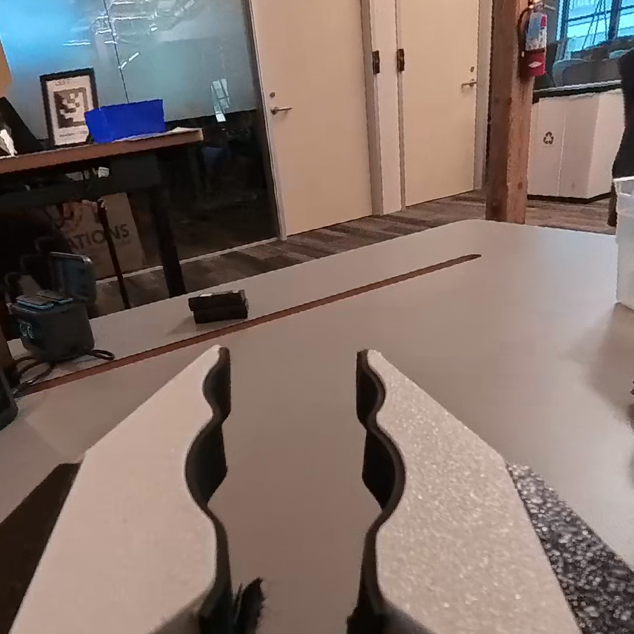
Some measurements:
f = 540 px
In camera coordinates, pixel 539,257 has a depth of 0.67 m.
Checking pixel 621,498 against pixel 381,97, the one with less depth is pixel 621,498.
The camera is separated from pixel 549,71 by 5.15 m.
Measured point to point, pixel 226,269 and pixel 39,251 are 2.24 m apart.
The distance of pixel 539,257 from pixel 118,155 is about 1.37 m.
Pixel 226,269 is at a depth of 3.81 m.
